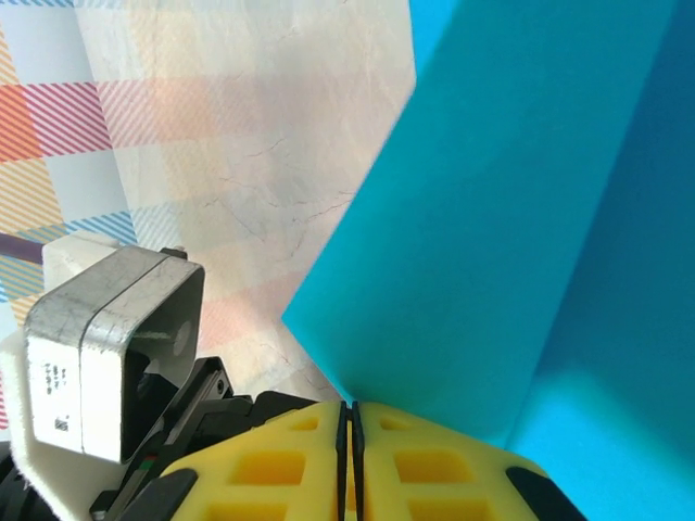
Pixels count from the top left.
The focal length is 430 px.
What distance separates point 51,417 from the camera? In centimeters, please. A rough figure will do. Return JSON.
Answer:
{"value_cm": 11}
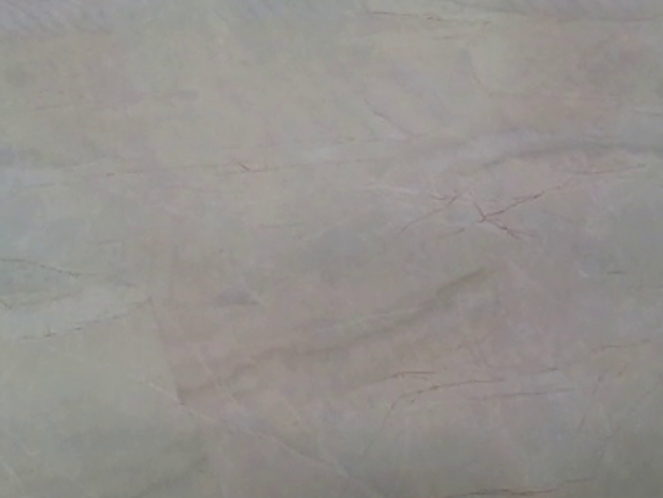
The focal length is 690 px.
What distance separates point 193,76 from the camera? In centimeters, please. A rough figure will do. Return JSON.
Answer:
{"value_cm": 29}
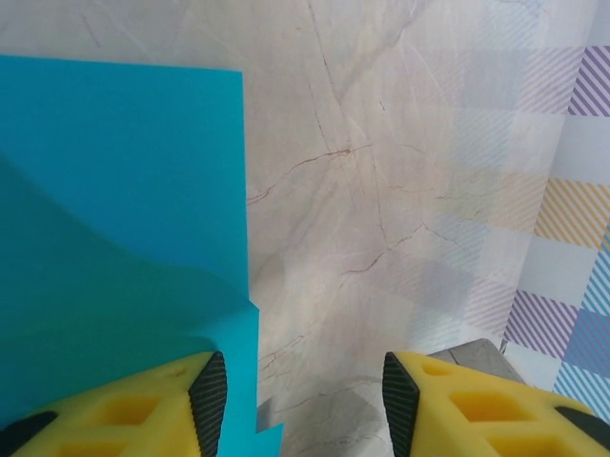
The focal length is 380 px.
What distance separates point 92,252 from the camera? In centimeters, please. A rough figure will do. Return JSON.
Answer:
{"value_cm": 6}
